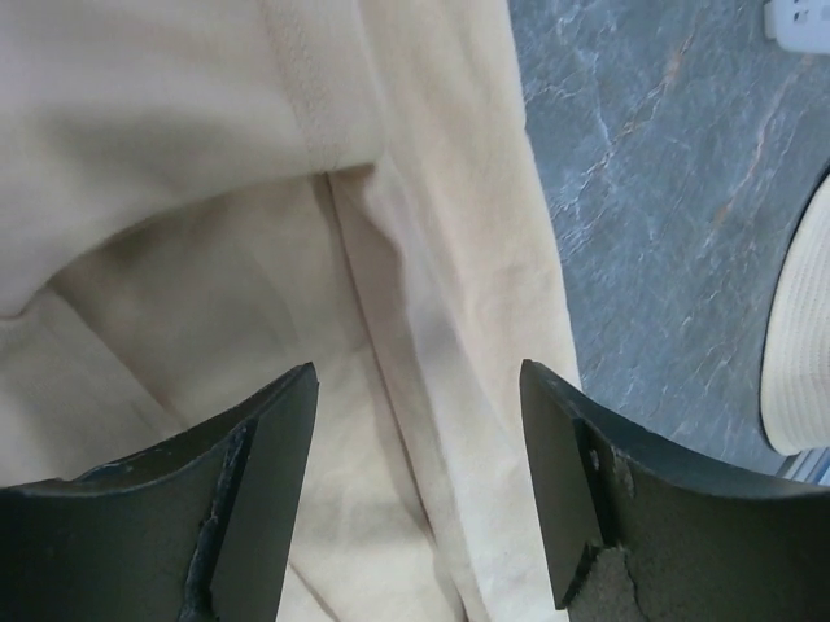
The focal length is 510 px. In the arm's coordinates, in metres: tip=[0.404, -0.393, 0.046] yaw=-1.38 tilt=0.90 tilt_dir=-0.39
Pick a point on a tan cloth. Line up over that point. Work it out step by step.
Tan cloth: at (252, 188)
Spot straight below the gripper: (377, 360)
Gap right in the image ≈ -0.039 m
Gap up in the image ≈ 0.053 m
Image right, in the arm's axes = (cos(yaw), sin(yaw)) = (cos(-1.38), sin(-1.38)) = (0.190, -0.982)
Image up, in the arm's axes = (-sin(yaw), cos(yaw)) = (0.982, 0.190)
Move = gap right × image right + gap up × image up = -0.039 × (0.190, -0.982) + 0.053 × (0.982, 0.190) = (0.045, 0.048) m
Goal = tip + move = (0.404, -0.393) + (0.045, 0.048) = (0.449, -0.345) m
Distance to move = √(0.045² + 0.048²) = 0.066 m
Lined up before the move (within 0.02 m)? 0.066 ≥ 0.02, so no
